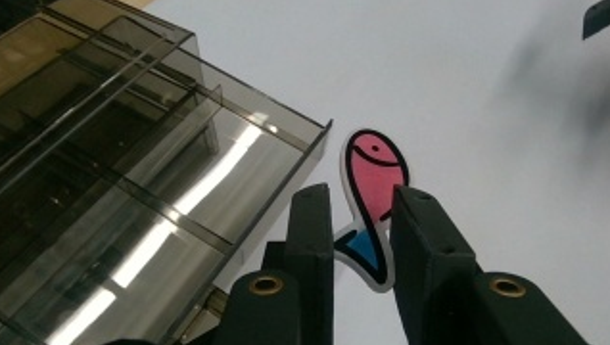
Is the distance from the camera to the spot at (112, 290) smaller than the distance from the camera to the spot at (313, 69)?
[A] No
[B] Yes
[B] Yes
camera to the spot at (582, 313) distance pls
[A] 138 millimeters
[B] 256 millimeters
[B] 256 millimeters
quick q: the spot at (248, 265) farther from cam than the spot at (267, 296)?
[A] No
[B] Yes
[B] Yes
